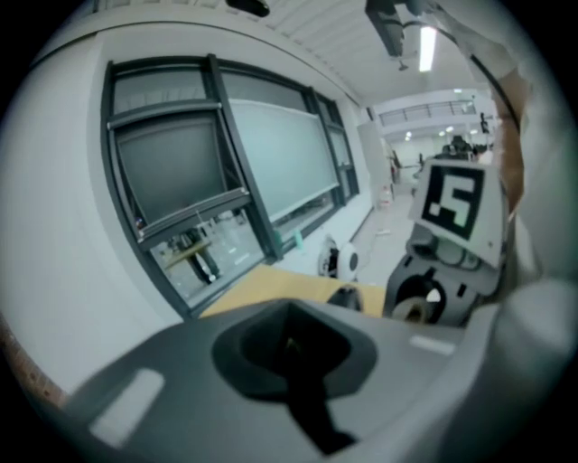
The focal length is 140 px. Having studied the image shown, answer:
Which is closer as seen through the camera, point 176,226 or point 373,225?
point 176,226

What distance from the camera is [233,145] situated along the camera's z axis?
3.000ft

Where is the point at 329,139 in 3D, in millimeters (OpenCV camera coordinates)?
(600, -1425, 1818)

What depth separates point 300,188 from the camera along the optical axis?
1.511 metres

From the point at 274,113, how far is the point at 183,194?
126.9cm

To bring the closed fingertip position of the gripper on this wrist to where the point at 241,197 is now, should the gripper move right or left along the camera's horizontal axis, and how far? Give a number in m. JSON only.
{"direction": "left", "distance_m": 0.379}

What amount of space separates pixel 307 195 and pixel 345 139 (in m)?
1.750

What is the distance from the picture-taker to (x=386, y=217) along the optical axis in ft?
6.488

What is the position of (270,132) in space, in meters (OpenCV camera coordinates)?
(-0.204, -1.033, 1.217)

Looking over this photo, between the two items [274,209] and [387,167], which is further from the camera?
[387,167]

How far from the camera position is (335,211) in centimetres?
198.5

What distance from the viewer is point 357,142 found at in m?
2.166

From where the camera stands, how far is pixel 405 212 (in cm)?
190.7

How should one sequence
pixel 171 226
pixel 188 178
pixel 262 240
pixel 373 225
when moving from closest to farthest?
pixel 171 226, pixel 188 178, pixel 262 240, pixel 373 225

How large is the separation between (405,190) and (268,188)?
3557mm

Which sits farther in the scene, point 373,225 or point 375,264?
point 373,225

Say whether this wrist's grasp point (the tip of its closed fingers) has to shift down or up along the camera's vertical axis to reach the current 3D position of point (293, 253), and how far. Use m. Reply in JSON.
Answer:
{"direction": "down", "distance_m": 0.155}

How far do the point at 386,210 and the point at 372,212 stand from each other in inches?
11.08

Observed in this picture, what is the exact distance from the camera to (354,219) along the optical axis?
70.56 inches

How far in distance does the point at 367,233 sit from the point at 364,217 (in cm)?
40.3

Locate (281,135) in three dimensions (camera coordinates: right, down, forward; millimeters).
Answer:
(-98, -1067, 1310)

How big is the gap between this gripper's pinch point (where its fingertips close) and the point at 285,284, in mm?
364

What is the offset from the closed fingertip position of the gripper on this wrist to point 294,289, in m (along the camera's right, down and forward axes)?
(0.007, 0.133, 0.307)

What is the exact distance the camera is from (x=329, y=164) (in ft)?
6.274

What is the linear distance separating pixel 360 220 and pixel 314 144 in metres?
1.292

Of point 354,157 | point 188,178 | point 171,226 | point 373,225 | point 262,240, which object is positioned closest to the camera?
point 171,226

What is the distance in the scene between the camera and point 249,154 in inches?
42.91
